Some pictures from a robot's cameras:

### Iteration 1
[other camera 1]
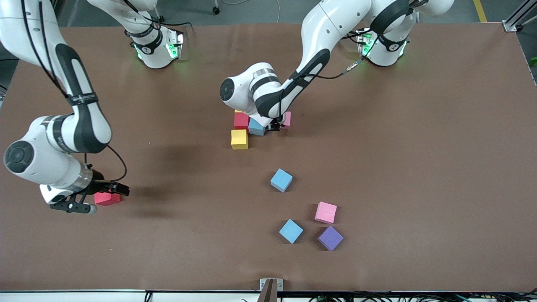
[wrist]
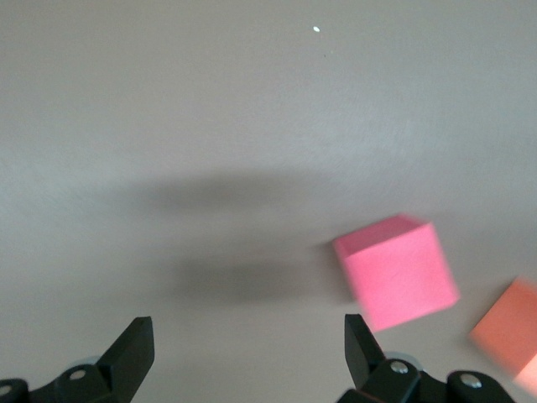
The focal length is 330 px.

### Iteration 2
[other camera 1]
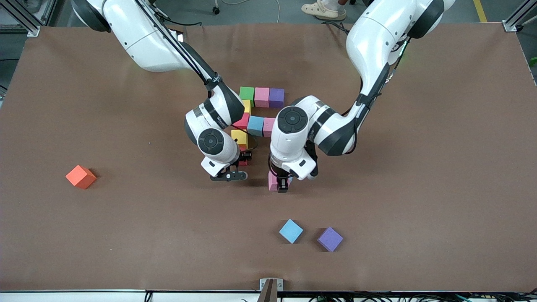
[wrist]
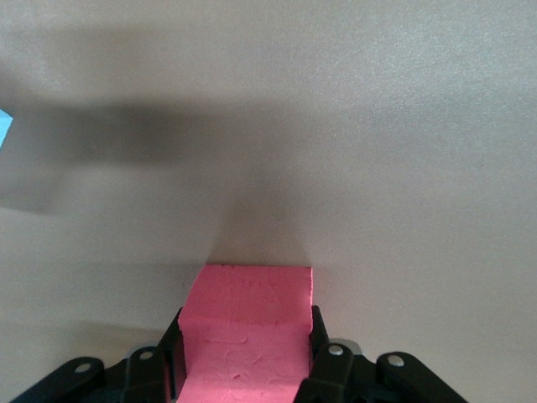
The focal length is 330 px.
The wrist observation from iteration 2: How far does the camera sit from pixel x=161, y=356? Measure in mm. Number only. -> 113
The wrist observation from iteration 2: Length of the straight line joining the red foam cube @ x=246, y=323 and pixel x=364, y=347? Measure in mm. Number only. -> 97
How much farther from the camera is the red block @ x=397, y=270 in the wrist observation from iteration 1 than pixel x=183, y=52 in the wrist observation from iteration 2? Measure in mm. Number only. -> 70
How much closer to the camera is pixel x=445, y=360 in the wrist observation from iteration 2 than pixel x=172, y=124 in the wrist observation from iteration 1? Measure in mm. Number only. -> 85
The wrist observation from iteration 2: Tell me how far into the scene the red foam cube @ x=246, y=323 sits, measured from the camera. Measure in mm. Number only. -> 133
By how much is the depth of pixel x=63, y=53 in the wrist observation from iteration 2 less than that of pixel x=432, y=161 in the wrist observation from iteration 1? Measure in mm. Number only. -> 113
